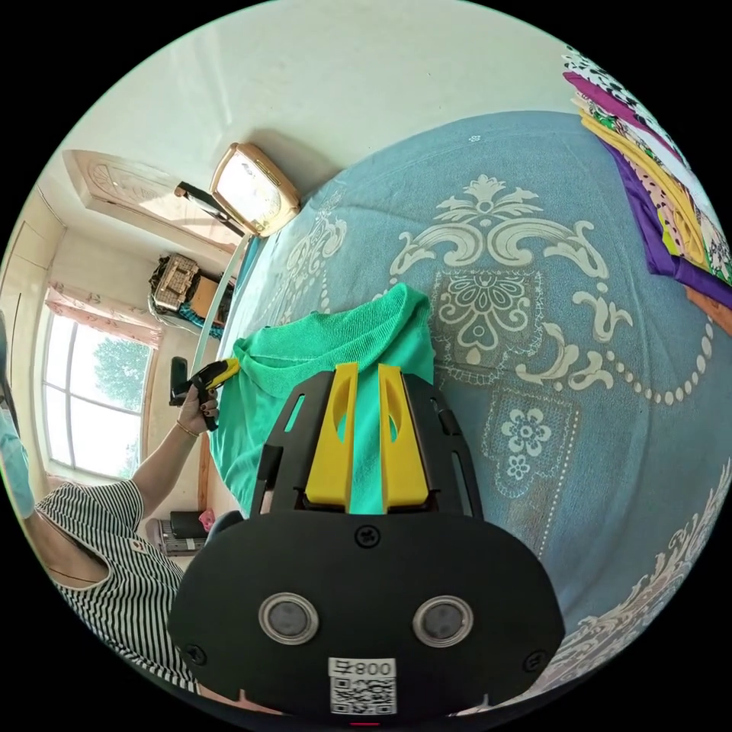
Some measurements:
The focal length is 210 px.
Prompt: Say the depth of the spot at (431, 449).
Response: The camera is 7.2 cm from the spot at (431, 449).

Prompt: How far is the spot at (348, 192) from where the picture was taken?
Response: The camera is 40.8 cm from the spot at (348, 192).

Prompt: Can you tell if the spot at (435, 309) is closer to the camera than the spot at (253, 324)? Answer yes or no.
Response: yes

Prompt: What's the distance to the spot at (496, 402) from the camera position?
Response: Somewhere near 15.4 cm.

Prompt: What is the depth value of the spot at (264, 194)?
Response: About 55.6 cm.

